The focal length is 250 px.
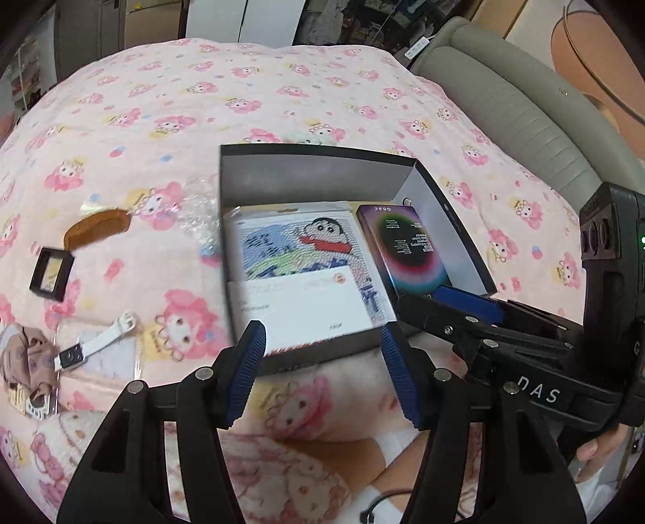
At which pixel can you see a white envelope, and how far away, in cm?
(298, 310), 24.7 cm

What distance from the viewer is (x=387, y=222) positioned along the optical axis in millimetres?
344

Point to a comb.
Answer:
(99,230)

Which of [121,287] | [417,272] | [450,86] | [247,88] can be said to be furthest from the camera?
[450,86]

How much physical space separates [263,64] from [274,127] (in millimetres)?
410

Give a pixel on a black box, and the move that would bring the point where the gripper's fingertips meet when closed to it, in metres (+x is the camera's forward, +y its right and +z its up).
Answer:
(323, 155), offset (0.174, 0.002, 0.175)

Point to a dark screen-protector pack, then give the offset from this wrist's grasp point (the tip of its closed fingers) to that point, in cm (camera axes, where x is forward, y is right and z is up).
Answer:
[407,250], offset (19.7, 11.8, 5.2)

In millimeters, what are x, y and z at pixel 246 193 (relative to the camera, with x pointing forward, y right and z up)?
(319, -103, 95)

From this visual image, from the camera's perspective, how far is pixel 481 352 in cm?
8.4

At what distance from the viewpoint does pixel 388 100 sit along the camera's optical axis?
0.645 meters

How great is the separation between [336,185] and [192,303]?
25.6 centimetres

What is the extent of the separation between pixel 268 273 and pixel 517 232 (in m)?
0.519

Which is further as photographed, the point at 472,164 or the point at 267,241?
the point at 472,164

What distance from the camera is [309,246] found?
0.947 ft

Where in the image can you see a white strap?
[97,347]

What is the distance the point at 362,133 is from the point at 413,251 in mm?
337

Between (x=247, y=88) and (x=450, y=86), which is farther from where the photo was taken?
(x=450, y=86)

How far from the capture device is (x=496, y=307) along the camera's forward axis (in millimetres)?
146

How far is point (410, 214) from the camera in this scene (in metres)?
0.370

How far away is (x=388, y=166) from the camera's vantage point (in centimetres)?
34.9

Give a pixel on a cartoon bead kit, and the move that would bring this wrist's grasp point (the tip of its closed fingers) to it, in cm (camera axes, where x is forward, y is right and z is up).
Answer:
(306, 242), offset (15.9, -1.7, 5.9)

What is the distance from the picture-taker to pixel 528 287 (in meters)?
0.369

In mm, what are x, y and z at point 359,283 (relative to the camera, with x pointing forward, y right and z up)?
(281, 43, -23)
